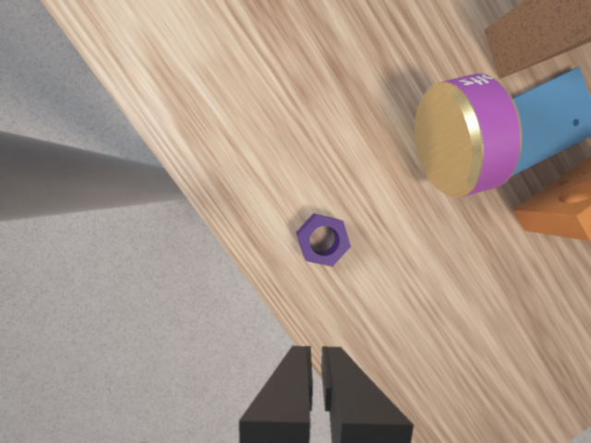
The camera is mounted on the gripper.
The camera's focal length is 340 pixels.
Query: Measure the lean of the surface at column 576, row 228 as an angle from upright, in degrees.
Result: 1°
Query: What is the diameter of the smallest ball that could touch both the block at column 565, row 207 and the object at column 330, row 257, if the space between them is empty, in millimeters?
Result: 156 millimeters
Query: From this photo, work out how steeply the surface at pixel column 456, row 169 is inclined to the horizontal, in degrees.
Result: 90°
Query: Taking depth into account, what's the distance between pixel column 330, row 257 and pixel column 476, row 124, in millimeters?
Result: 139 millimeters
